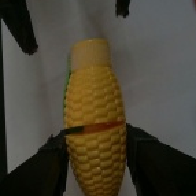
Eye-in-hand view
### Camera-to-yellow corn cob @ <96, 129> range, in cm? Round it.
12

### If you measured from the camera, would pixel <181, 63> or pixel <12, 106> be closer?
pixel <181, 63>

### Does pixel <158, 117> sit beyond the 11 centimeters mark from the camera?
Yes

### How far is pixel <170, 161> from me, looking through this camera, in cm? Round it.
9

